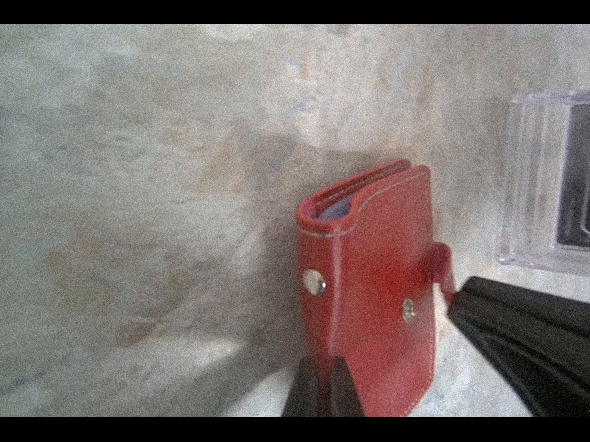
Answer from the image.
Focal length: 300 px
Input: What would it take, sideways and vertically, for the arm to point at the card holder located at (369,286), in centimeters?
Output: 1.7 centimetres right, then 1.8 centimetres up
